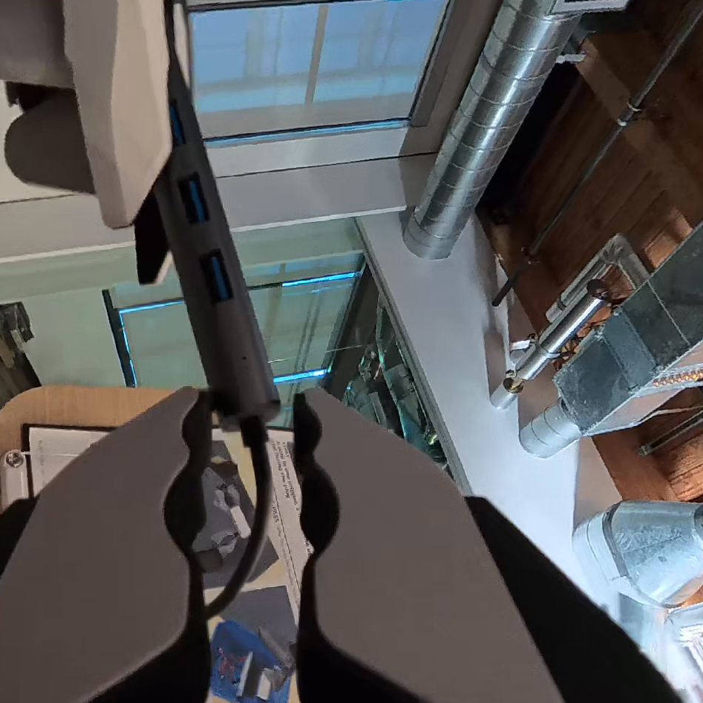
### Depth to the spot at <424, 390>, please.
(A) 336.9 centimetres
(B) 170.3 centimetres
(A)

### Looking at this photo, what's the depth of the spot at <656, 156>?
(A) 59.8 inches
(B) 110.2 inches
(B)

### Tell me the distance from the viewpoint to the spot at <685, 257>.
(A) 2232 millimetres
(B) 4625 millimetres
(A)

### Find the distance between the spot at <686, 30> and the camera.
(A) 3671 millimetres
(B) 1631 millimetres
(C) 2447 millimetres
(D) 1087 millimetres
(C)

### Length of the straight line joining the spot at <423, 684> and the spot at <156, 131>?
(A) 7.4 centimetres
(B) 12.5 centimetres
(B)

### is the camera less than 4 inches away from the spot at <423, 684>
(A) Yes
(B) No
(A)

